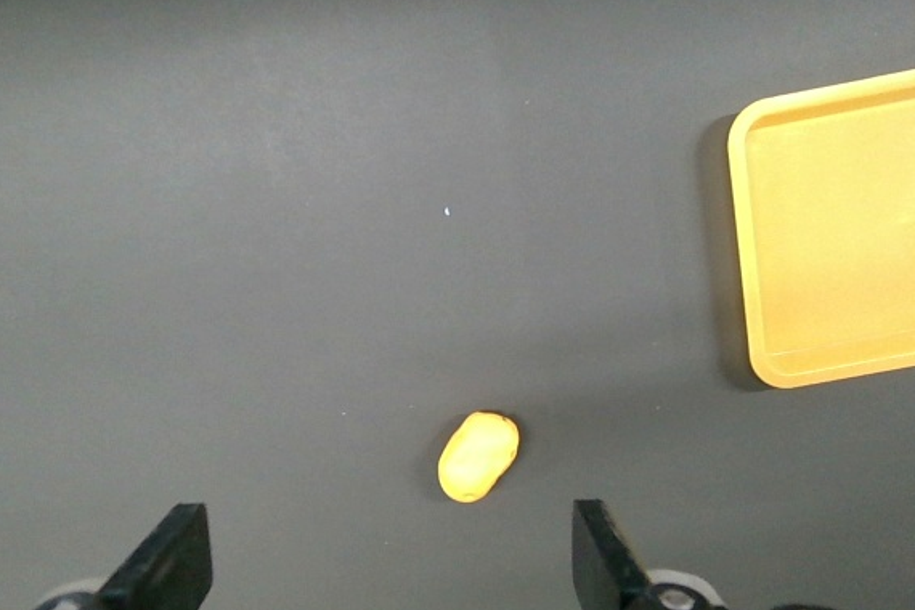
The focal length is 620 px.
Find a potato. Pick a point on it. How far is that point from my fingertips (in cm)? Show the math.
Where the fingertips would meet: at (392, 542), depth ≈ 16.4 cm
Potato: at (475, 455), depth ≈ 57.8 cm
Forward = object depth - fingertip depth = 57.8 - 16.4 = 41.4 cm
Right of the fingertips ≈ 5.1 cm
Down from the fingertips ≈ 7.5 cm
Straight-line distance = √(forward² + right² + down²) = √(41.4² + 5.1² + 7.5²) = 42.4 cm
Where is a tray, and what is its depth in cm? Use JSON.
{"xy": [747, 236], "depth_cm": 55.0}
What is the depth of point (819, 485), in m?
0.622
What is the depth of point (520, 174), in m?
0.570
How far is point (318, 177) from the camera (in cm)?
57.2
